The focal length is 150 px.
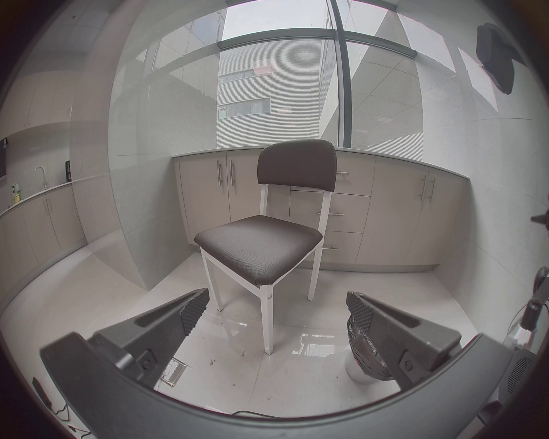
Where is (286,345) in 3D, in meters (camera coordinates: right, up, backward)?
(0.049, -0.540, -0.514)

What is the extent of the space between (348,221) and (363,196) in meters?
0.16

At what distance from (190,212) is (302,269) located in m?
0.90

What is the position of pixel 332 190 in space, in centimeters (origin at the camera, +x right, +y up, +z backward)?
(22.2, 11.0, -53.7)

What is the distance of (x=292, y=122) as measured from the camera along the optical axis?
3.882 ft

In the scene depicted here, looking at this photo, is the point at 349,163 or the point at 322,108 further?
the point at 322,108

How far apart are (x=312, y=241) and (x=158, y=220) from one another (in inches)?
36.08

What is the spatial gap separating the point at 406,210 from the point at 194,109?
5.468 ft

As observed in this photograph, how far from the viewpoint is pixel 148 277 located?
0.70 m

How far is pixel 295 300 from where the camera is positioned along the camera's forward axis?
0.76 meters

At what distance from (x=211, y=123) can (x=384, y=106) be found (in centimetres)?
151.6

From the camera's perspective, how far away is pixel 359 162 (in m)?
0.67

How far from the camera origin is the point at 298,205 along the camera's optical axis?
0.82 metres

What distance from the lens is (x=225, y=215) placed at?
0.94 metres

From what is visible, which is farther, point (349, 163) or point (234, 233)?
point (349, 163)

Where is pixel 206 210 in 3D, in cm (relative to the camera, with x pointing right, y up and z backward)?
(-46.2, 5.9, -94.6)

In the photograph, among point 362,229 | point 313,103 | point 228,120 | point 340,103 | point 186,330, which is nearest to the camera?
point 186,330

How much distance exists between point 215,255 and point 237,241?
8.4 cm

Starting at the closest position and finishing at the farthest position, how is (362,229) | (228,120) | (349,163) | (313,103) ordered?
(349,163), (362,229), (313,103), (228,120)

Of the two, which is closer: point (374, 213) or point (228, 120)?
point (374, 213)

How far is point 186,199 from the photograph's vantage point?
3.087ft

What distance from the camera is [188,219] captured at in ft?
3.27

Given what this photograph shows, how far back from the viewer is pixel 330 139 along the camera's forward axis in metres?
1.11
